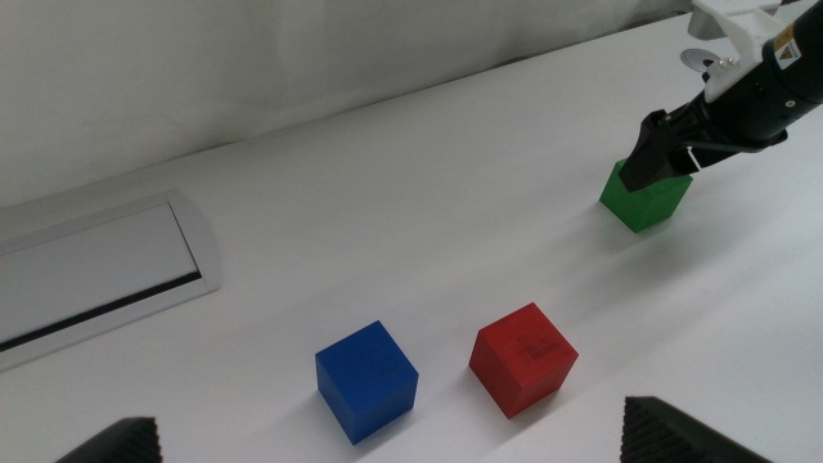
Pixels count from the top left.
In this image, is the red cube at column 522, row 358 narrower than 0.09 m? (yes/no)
yes
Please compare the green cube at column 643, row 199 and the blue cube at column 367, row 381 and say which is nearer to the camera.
The blue cube.
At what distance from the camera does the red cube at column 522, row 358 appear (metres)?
0.369 m.
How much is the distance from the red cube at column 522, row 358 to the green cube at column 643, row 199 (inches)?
Around 7.7 in.
